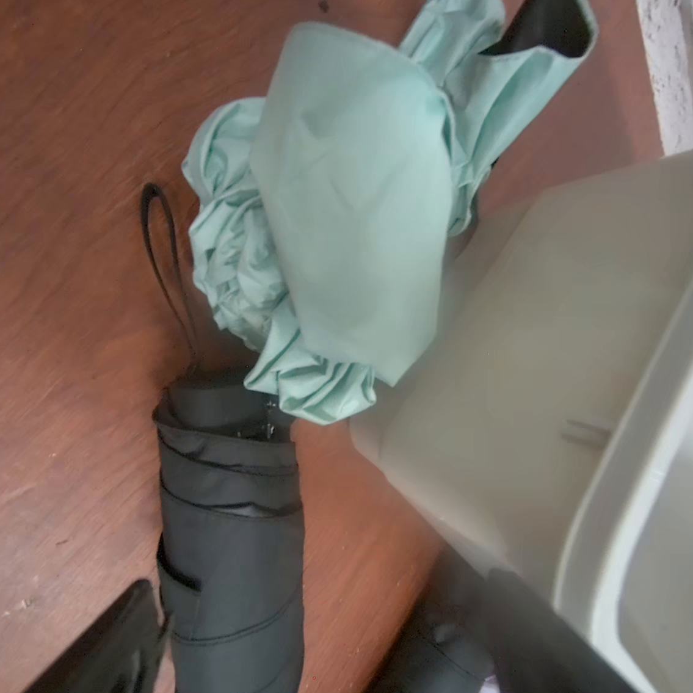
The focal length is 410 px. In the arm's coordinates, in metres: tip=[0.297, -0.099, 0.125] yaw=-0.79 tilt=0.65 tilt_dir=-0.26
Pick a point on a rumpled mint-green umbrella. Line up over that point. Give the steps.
Rumpled mint-green umbrella: at (336, 233)
Where the gripper would land: (223, 471)
Offset right in the image ≈ 0.023 m
Offset up in the image ≈ 0.079 m
Image right, in the arm's axes = (cos(yaw), sin(yaw)) = (cos(-0.79), sin(-0.79)) = (0.704, -0.710)
Image up, in the arm's axes = (-sin(yaw), cos(yaw)) = (0.710, 0.704)
Move = offset right * image right + offset up * image up = 0.023 * (0.704, -0.710) + 0.079 * (0.710, 0.704) = (0.072, 0.039) m
New position = tip + move = (0.297, -0.099) + (0.072, 0.039) = (0.369, -0.060) m
Length of the move = sqrt(0.072^2 + 0.039^2) = 0.082 m
Lined up before the move (within 0.02 m)? 0.082 >= 0.02, so no
